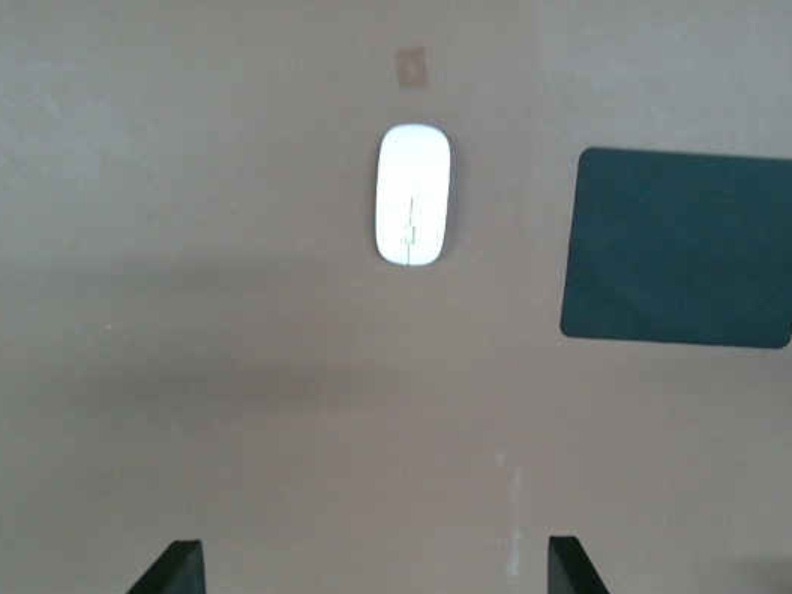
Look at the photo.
Query: How far past the fingertips, in the pointing direction, is the white mouse located at (416, 150)? Tell me briefly.
Result: That'd be 0.316 meters.
Query: The gripper should point straight at the white mouse located at (416, 150). How far must it move in each in-plane direction? Tell me briefly.
Result: The offset is 0.010 meters to the right and 0.178 meters up.
